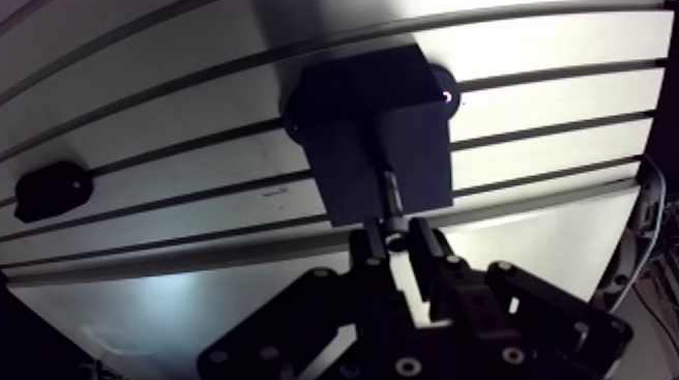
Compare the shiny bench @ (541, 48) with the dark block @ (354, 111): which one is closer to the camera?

The dark block is in front.

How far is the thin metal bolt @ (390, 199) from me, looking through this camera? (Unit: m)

0.188 m or so.

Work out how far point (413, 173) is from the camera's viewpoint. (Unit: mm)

It's roughly 212 mm from the lens.

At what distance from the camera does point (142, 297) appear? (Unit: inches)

I'd say 16.1 in.

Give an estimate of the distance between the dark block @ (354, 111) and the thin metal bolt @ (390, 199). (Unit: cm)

I get 4.6 cm.

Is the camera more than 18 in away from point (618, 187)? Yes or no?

no

